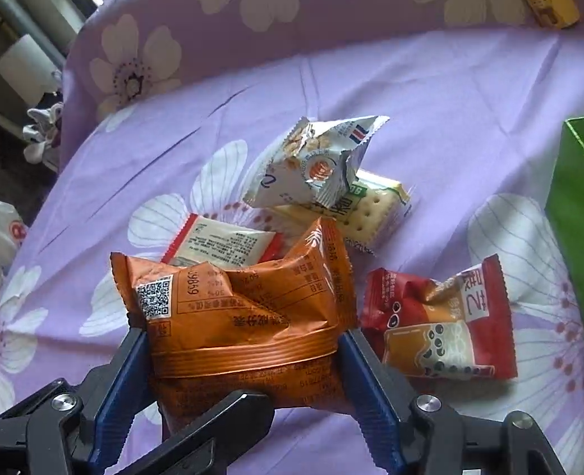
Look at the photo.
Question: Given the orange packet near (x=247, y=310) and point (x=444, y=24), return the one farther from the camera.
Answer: point (x=444, y=24)

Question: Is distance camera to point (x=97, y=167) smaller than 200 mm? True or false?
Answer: false

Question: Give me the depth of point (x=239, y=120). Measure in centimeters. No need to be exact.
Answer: roughly 35 cm

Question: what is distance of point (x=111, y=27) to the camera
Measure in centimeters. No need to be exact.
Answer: roughly 46 cm

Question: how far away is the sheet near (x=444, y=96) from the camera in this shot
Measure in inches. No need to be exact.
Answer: roughly 11 in

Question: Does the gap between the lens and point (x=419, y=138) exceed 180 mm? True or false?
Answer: true

